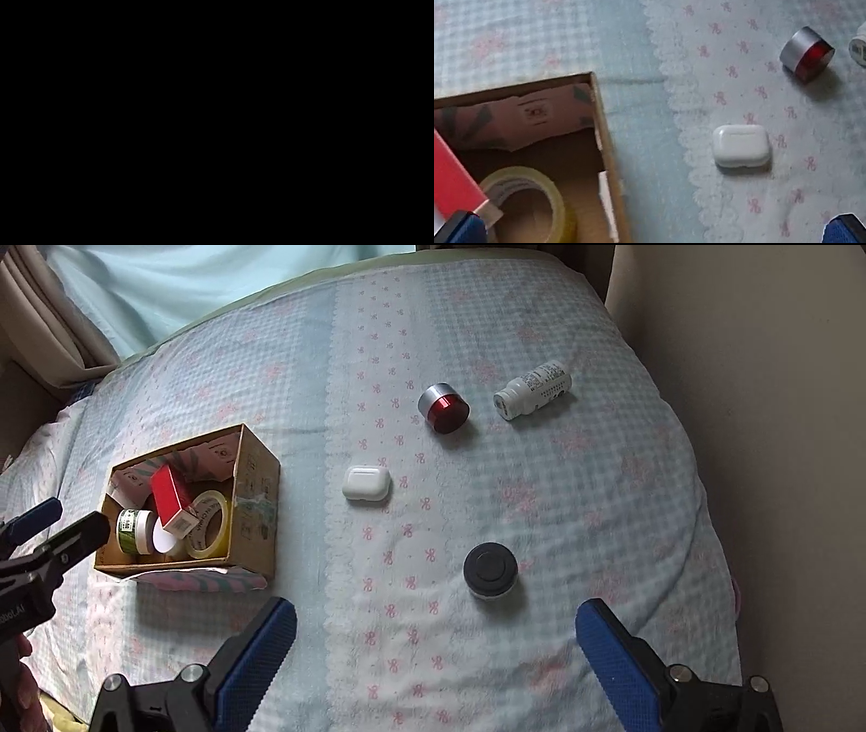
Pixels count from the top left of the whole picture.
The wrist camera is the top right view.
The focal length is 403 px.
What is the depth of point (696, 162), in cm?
40.3
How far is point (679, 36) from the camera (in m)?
0.47
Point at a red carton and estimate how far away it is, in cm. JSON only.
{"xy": [437, 171], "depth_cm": 30.6}
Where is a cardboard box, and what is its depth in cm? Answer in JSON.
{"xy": [612, 218], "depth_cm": 29.0}
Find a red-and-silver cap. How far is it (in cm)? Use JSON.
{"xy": [806, 51], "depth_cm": 41.4}
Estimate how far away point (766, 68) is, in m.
0.45
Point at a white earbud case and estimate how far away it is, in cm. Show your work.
Location: (740, 146)
Opposite edges: (713, 145), (770, 145)
Apparent span = 770 - 713 = 57 px
Physical span ≈ 5.8 cm
Depth = focal length × physical span / apparent span = 403 × 5.8 / 57 = 41.0 cm
